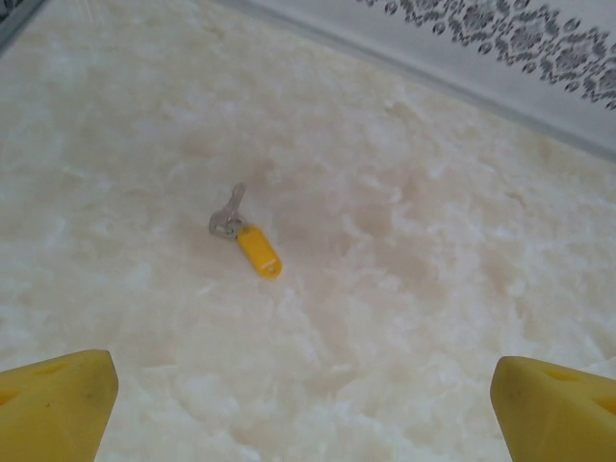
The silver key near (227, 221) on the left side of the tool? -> Yes.
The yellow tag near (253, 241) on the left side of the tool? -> Yes.
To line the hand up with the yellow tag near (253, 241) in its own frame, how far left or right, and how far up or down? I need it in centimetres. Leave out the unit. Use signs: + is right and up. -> -4, -7
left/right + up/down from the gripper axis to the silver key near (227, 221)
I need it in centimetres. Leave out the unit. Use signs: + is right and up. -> -6, -6
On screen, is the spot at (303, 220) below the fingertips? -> No.
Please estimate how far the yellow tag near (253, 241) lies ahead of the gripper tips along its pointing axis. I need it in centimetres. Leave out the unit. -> 20
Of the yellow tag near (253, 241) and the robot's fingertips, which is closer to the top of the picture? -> The yellow tag near (253, 241).
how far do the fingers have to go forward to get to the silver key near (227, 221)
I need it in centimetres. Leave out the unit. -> 21
